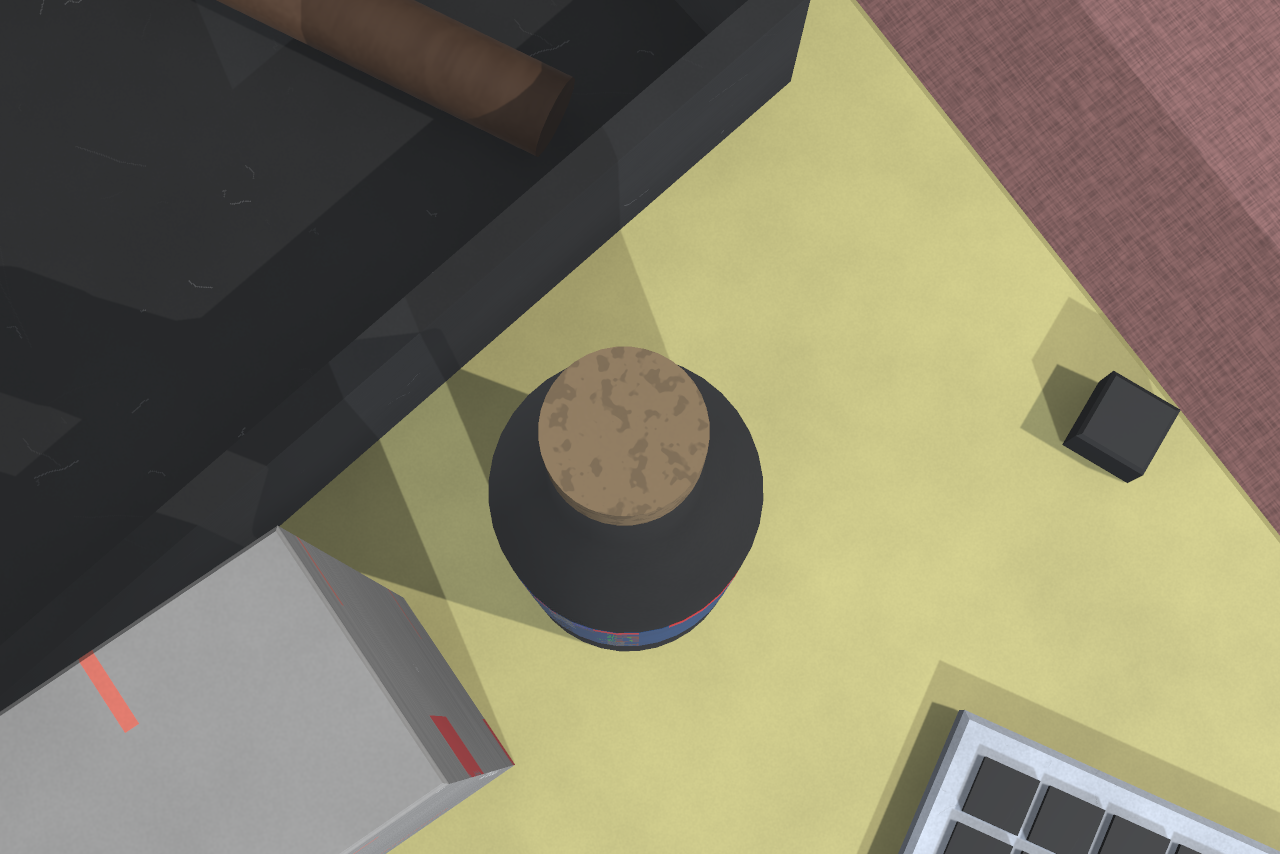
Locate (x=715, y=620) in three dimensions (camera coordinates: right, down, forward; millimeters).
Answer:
(21, 54, 598)

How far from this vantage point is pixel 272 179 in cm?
61.2

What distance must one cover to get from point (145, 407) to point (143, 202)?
0.195 ft

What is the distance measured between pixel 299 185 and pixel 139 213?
0.152ft

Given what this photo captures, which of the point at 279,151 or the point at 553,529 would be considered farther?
the point at 279,151

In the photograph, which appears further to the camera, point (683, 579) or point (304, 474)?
point (304, 474)

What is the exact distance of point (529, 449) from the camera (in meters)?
0.438

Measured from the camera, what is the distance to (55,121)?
2.016 feet

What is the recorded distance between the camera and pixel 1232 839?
22.67 inches

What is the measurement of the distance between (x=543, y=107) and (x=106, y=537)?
172 millimetres

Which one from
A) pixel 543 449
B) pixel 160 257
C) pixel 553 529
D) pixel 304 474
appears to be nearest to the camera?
pixel 543 449

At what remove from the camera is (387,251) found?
0.609m

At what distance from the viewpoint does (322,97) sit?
0.616 metres

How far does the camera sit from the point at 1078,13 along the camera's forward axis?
5.149 ft

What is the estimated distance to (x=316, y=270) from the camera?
0.608m

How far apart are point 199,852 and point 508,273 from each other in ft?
0.702

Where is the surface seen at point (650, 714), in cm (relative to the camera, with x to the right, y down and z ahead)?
(0.3, 8.0, 59.4)
